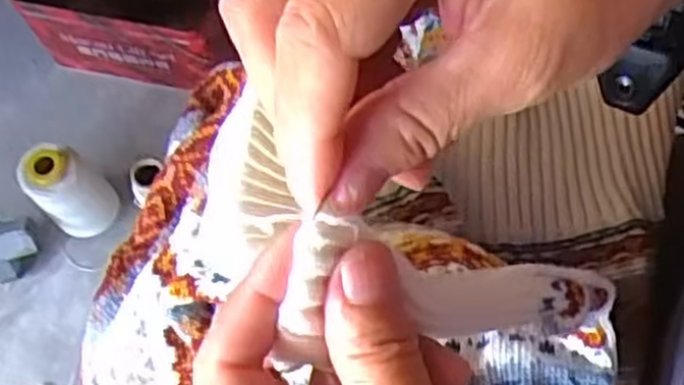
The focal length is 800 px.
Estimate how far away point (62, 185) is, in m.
0.689
